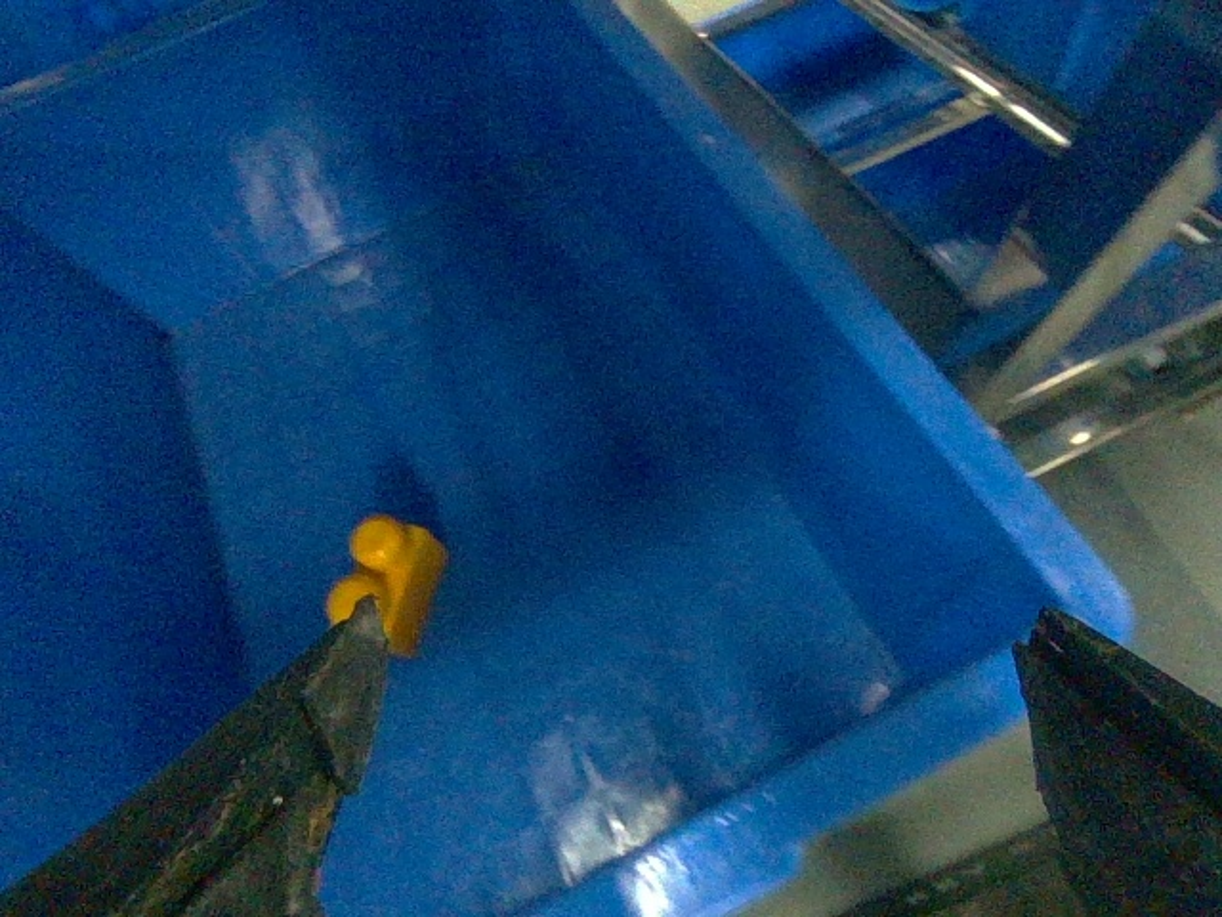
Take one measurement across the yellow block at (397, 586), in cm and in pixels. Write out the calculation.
Physical size ≈ 4.4 cm
Endpoints: (354, 569), (432, 600)
Size in the image = √((432 − 354)² + (600 − 569)²) = 84 px
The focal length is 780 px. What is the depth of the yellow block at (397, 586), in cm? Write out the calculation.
Depth = focal length × physical size ÷ size in the image = 780 × 4.4 ÷ 84 = 40.9 cm
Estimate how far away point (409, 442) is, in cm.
47.7
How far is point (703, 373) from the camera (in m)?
0.45
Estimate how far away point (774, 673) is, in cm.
37.8
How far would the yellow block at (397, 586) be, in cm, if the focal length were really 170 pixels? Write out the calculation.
Depth = focal length × physical size ÷ size in the image = 170 × 4.4 ÷ 84 = 8.9 cm
